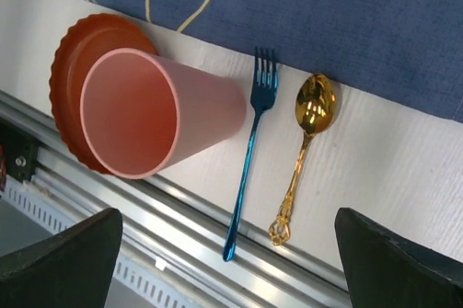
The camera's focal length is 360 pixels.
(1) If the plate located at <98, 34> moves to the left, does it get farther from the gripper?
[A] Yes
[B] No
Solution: [A]
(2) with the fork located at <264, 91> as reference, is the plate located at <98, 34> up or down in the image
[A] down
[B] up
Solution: [B]
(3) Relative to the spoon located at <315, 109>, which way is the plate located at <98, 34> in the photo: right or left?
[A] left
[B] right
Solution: [A]
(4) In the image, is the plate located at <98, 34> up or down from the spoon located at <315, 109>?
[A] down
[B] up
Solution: [B]
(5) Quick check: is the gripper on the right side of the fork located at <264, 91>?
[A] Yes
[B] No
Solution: [B]
